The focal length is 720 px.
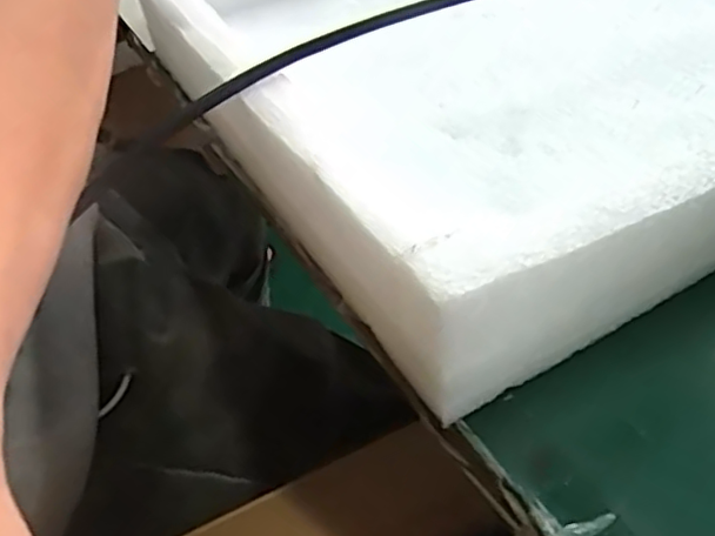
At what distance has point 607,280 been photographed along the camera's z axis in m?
0.204

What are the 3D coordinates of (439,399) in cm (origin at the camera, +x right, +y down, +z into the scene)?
(2.3, 3.6, 20.0)

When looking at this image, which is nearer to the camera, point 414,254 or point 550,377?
point 414,254

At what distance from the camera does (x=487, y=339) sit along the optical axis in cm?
19.6

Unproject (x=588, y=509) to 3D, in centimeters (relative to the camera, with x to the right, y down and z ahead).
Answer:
(6.0, 6.2, 18.5)

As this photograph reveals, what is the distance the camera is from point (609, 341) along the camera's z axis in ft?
0.736

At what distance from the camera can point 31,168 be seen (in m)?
0.171

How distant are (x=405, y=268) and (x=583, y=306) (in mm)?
58

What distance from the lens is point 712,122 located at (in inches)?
10.36

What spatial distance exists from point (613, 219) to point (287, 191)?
0.114m

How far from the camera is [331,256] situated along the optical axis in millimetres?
240

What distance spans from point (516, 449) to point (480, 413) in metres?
0.015

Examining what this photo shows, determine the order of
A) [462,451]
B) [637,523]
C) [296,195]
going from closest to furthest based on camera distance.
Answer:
1. [637,523]
2. [462,451]
3. [296,195]

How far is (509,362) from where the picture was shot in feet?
0.673

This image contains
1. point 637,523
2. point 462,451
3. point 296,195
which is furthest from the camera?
point 296,195

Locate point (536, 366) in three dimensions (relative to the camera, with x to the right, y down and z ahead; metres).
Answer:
(0.053, 0.029, 0.211)

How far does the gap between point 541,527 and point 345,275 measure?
0.314ft

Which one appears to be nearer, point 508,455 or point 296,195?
point 508,455

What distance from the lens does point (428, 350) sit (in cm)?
19.1

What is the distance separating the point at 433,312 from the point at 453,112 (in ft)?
0.453

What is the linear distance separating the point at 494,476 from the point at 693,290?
0.097 m

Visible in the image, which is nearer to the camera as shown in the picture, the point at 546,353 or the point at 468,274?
the point at 468,274

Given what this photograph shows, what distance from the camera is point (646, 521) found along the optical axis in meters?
0.180
